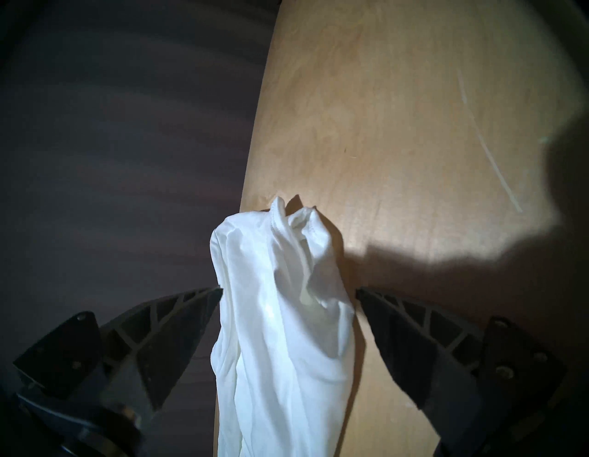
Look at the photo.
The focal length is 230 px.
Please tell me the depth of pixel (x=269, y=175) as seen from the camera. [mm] ~259 mm
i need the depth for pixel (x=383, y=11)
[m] ~0.120 m
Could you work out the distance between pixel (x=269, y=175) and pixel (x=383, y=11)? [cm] ~18.4 cm
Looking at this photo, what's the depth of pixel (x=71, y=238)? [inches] ~24.5 in
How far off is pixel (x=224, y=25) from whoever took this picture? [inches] ~26.5 in
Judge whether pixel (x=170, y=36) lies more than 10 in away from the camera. yes
